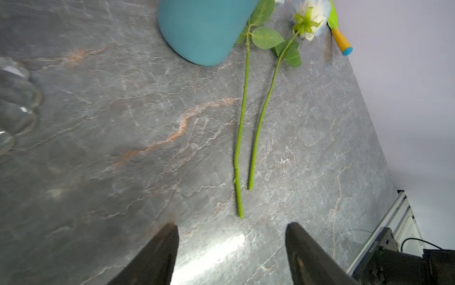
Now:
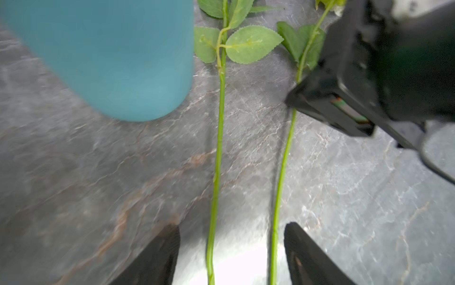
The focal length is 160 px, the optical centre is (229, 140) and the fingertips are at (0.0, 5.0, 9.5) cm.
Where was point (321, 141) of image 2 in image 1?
[296, 112]
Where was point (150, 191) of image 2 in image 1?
[200, 111]
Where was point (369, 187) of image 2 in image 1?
[321, 146]
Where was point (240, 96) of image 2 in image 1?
[252, 71]
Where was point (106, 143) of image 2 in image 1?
[174, 73]
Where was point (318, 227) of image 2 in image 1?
[294, 161]
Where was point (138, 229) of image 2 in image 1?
[193, 132]
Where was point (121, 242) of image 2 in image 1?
[183, 137]
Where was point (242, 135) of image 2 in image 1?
[253, 94]
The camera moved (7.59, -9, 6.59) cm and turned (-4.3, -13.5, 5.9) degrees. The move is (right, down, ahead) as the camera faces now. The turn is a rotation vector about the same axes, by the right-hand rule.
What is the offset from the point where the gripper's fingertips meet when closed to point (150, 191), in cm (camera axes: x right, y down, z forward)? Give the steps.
Same point in image 1: (200, 111)
Lens distortion: small
Corrected for the turn = (200, 111) rotated by (4.3, 13.5, -5.9) degrees = (234, 100)
Shift in y = 100 - 191 = -91 px
Pixels from centre = 100 - 140 = -40 px
Depth = (focal length · move down - pixels from centre · move ahead) / shift = (160 · (-9) - (-40) · 6.59) / (-91) = (-1440 - (-263.6)) / (-91) = -1176.4 / (-91) = 12.9 cm
Right of the camera ≈ -6.4 cm
Down from the camera ≈ 3.9 cm
From the fingertips = (right, down, depth) - fingertips = (-6.4, 3.9, 12.9) - (0.0, 5.0, 9.5) = (-6.4, -1.1, 3.4) cm
Between the fingers? no
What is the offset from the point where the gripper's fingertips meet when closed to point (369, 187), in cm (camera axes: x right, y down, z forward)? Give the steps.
Same point in image 1: (321, 146)
Lens distortion: small
Corrected for the turn = (321, 146) rotated by (4.3, 13.5, -5.9) degrees = (380, 120)
Shift in y = 120 - 187 = -67 px
Pixels from centre = 120 - 140 = -20 px
Depth = (focal length · move down - pixels from centre · move ahead) / shift = (160 · (-9) - (-20) · 6.59) / (-67) = (-1440 - (-131.8)) / (-67) = -1308.2 / (-67) = 19.5 cm
Right of the camera ≈ 17.1 cm
Down from the camera ≈ 5.5 cm
From the fingertips = (right, down, depth) - fingertips = (17.1, 5.5, 19.5) - (0.0, 5.0, 9.5) = (17.1, 0.5, 10.0) cm
Between the fingers? no
